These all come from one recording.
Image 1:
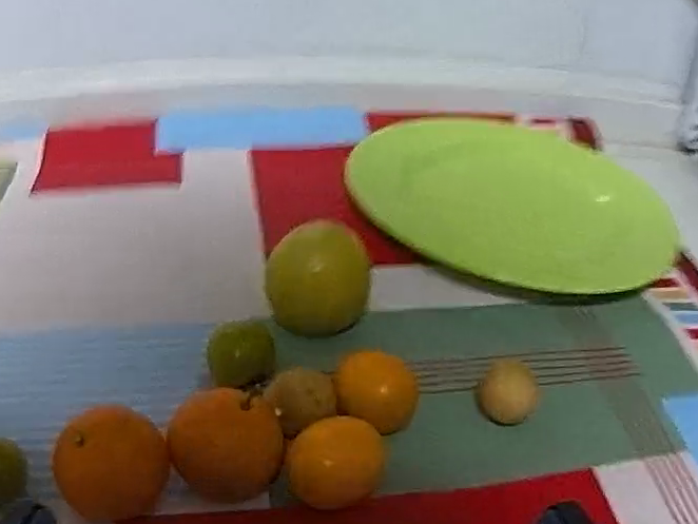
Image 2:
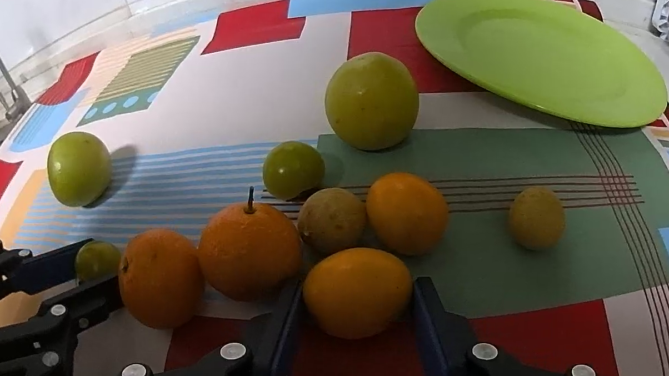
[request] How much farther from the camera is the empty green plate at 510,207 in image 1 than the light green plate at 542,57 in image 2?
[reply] 0.17 meters
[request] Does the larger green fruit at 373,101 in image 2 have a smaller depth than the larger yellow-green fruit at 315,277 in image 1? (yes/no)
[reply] yes
